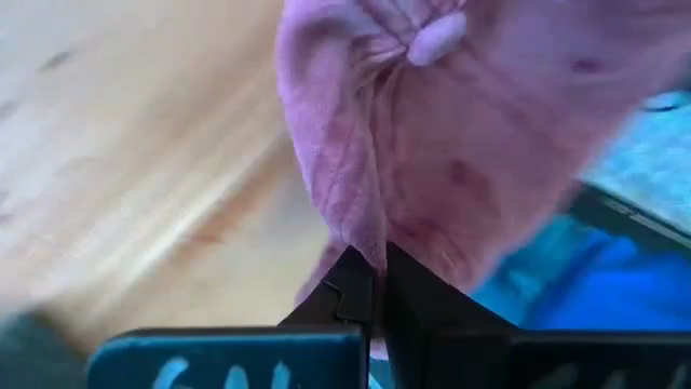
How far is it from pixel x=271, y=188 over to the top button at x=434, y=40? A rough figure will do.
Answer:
Around 0.09m.
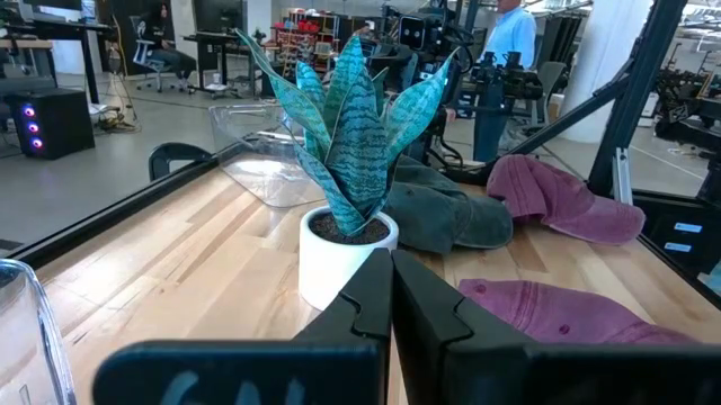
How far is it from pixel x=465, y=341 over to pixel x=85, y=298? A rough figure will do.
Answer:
Around 0.39m.
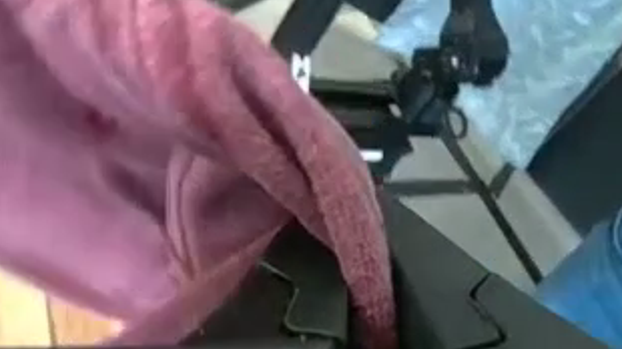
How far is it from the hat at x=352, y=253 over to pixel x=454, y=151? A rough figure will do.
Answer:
Around 2.46m.
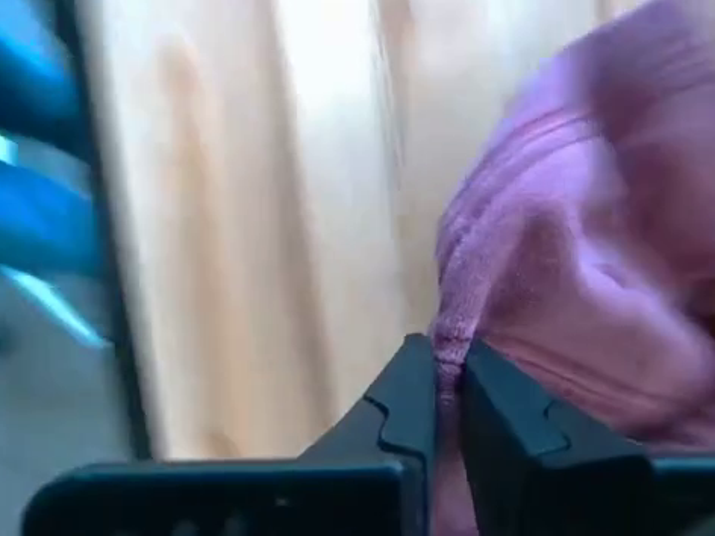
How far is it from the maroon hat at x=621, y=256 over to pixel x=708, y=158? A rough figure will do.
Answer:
Around 0.04m.
